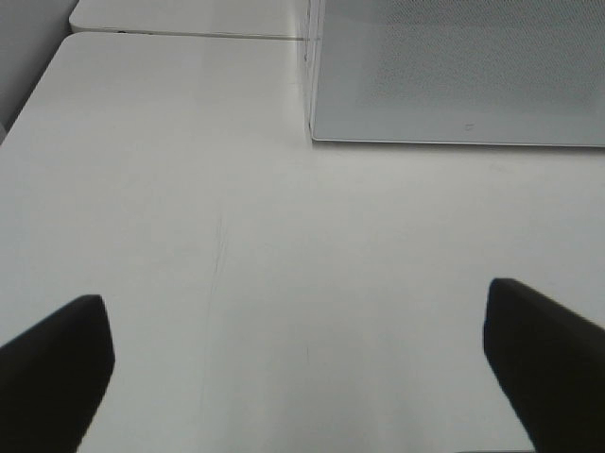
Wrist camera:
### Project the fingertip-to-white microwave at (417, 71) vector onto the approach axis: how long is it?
about 368 millimetres

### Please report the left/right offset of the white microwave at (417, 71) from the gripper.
right: 118 millimetres

